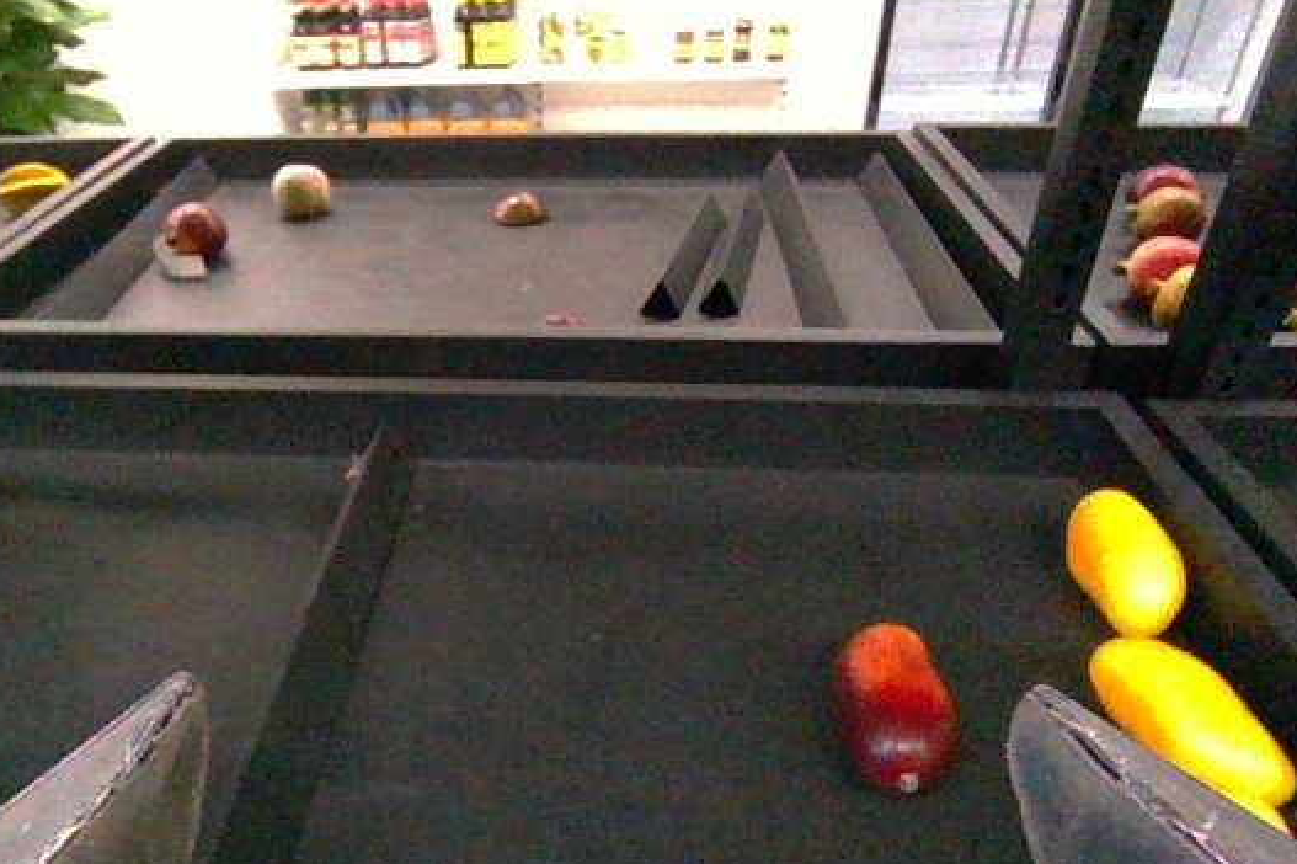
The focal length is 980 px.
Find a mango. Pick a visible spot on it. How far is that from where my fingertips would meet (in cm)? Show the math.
Where the fingertips would meet: pixel (604, 717), depth: about 10.0 cm
Mango: pixel (1125, 560), depth: about 66.4 cm
Ahead = object depth - fingertip depth = 66.4 - 10.0 = 56.4 cm
Right of the fingertips: about 40.0 cm
Down from the fingertips: about 2.0 cm
Total distance = sqrt(ahead^2 + right^2 + down^2) = sqrt(56.4^2 + 40.0^2 + 2.0^2) = 69.2 cm
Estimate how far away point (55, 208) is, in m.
1.28
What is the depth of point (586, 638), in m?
0.71
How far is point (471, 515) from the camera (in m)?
0.85
